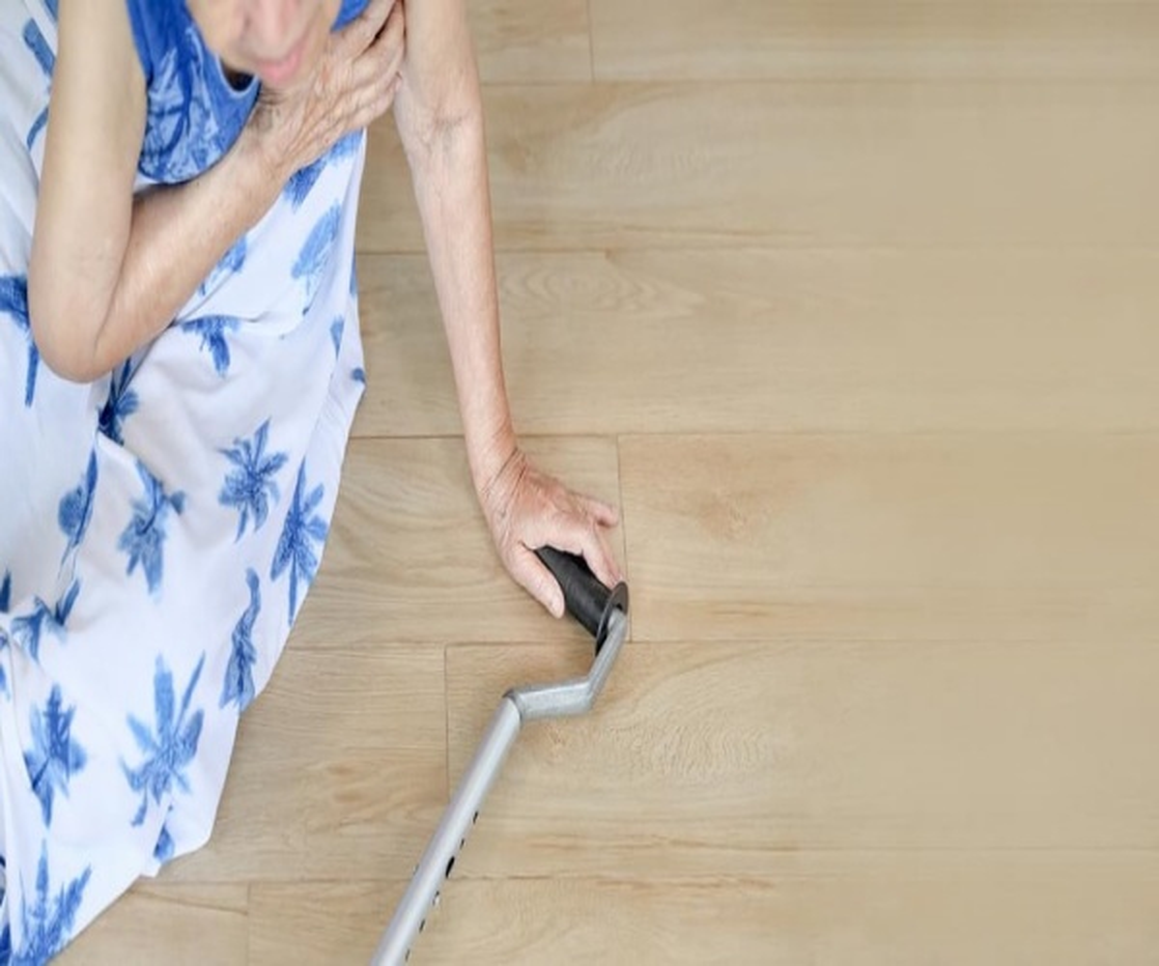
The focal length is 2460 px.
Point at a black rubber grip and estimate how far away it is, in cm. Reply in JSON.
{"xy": [584, 592], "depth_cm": 177.1}
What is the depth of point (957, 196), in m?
2.044
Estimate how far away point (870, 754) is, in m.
1.793
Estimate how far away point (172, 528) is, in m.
1.641
